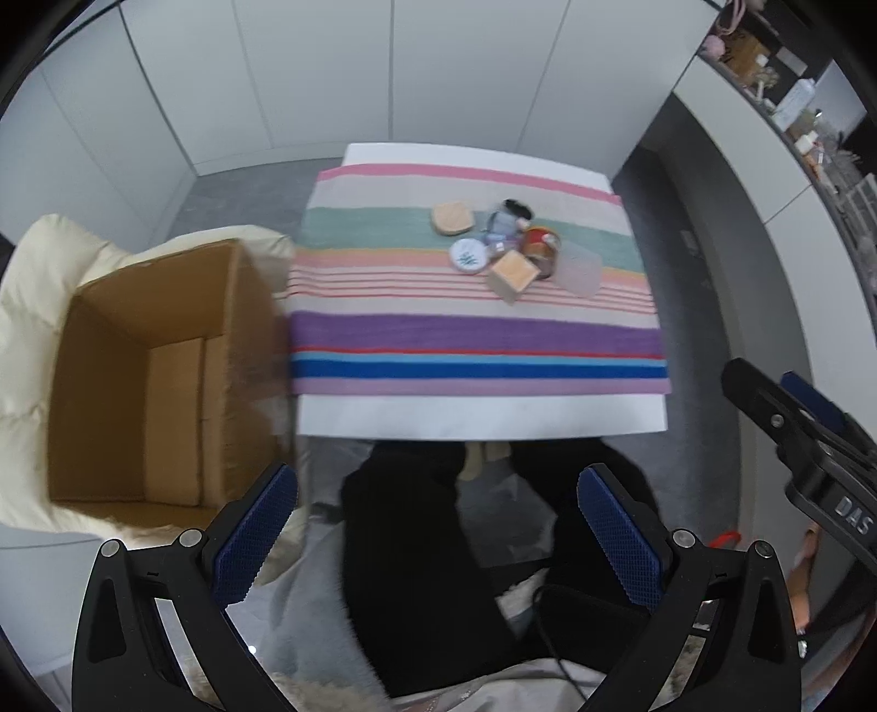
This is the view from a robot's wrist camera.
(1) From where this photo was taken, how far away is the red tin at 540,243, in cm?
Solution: 44.4 cm
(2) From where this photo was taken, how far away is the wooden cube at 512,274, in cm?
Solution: 43.4 cm
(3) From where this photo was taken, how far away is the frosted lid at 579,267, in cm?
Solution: 49.8 cm
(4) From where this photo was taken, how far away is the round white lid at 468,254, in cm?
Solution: 46.9 cm
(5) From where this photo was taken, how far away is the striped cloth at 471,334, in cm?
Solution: 45.3 cm
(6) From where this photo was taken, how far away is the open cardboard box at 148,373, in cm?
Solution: 42.3 cm
